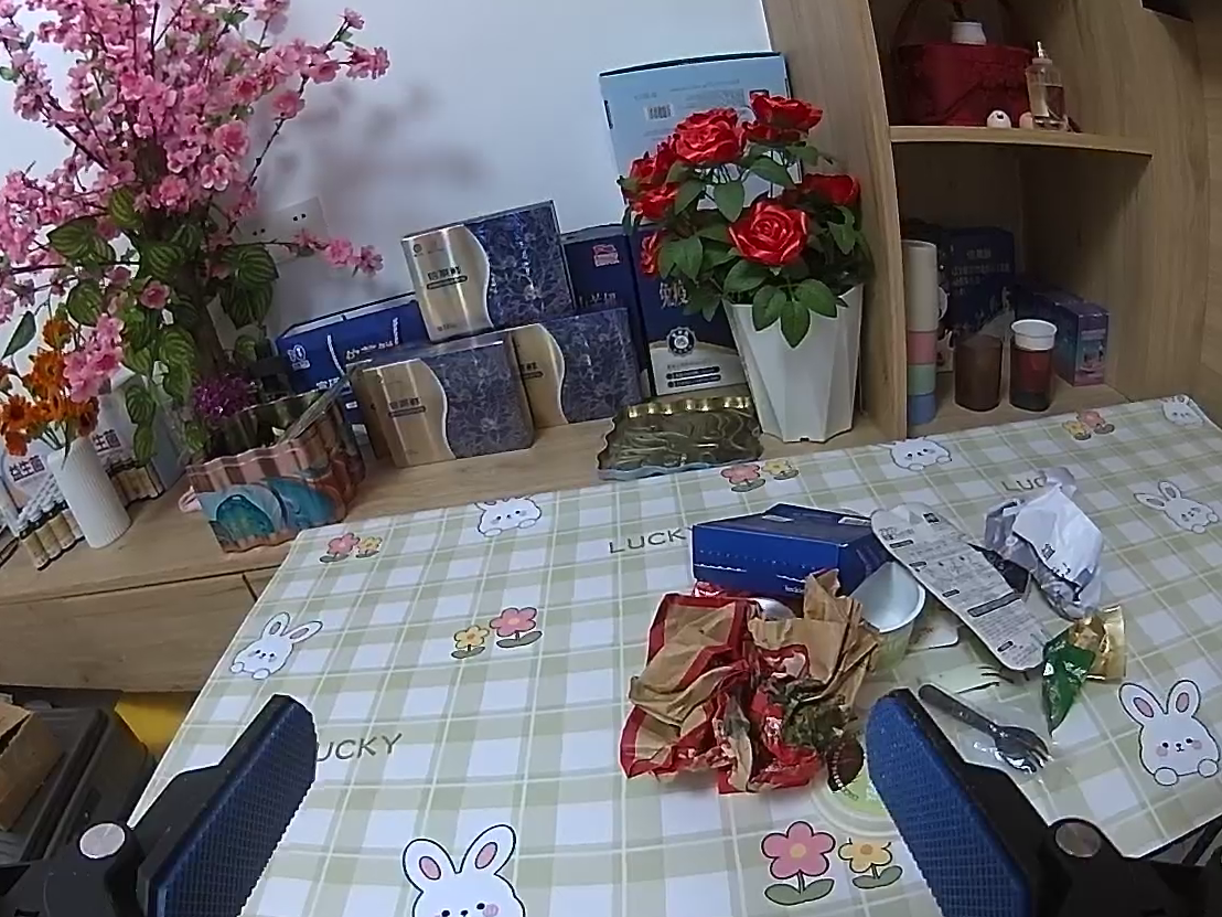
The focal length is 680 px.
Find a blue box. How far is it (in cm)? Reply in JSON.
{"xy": [782, 546], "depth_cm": 43.9}
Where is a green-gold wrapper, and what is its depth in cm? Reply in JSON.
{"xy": [1075, 663], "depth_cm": 36.3}
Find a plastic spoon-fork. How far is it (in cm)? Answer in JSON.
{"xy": [992, 728], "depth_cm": 35.9}
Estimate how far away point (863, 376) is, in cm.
83.8
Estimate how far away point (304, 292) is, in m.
1.086
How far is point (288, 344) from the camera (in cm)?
103.5
